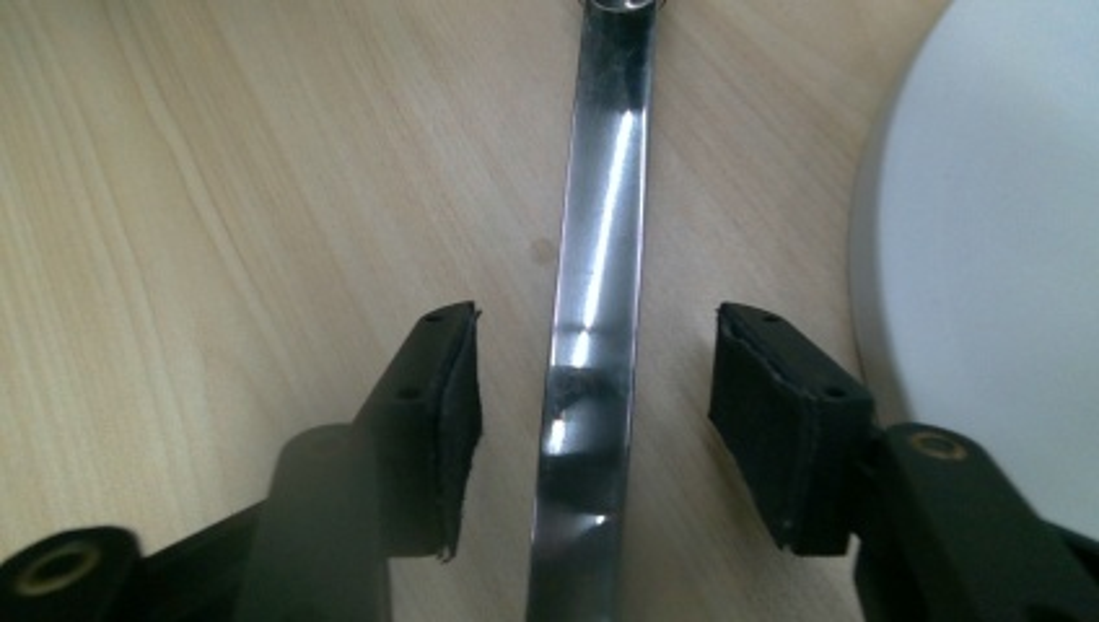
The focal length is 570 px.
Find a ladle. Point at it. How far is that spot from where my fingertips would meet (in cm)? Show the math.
Where the fingertips would meet: pixel (593, 343), depth ≈ 11.2 cm
Ladle: pixel (594, 299), depth ≈ 11.8 cm
Ahead = object depth − fingertip depth = 11.8 − 11.2 = 0.6 cm
Right of the fingertips ≈ 0.1 cm
Down from the fingertips ≈ -0.9 cm
Distance = √(ahead² + right² + down²) = √(0.6² + 0.1² + (-0.9)²) = 1.1 cm
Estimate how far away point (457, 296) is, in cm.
12.8
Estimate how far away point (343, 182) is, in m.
0.14
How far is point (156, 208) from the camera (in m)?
0.14
